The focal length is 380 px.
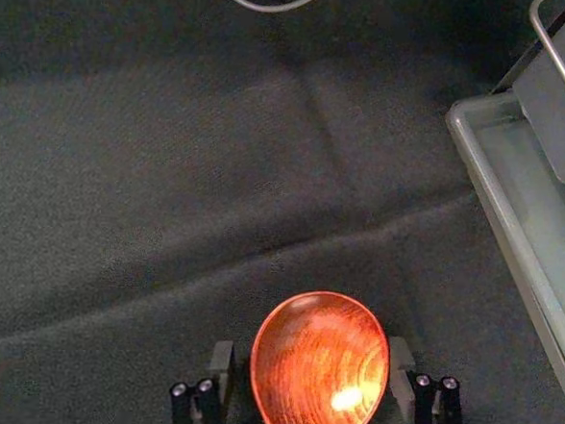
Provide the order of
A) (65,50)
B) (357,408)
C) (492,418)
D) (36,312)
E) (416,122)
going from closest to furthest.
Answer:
(357,408), (492,418), (36,312), (416,122), (65,50)

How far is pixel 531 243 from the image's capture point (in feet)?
0.66

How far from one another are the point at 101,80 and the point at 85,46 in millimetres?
32

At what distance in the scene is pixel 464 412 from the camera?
0.18m

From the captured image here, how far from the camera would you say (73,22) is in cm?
26.5

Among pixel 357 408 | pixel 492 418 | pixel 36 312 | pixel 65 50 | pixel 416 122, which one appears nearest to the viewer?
pixel 357 408

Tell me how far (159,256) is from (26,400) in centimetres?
9.5

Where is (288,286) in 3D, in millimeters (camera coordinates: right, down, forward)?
(3, 41, 205)

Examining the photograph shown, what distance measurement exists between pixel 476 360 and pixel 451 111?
0.14m

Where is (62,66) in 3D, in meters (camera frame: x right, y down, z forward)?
(-0.148, -0.098, 0.254)

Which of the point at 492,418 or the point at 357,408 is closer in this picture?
the point at 357,408

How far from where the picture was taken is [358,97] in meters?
0.24

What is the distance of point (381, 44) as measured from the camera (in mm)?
258

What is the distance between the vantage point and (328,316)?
161 mm

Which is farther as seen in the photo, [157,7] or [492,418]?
[157,7]

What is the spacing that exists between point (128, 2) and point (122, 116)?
0.09 meters

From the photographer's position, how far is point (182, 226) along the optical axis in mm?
218

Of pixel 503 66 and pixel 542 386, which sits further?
pixel 503 66

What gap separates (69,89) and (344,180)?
0.19 metres

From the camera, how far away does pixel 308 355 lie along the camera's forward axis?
15.8cm

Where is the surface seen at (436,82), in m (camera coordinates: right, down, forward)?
(0.101, -0.085, 0.247)

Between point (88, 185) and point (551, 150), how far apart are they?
0.25 meters

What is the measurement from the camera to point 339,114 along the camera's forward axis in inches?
9.44
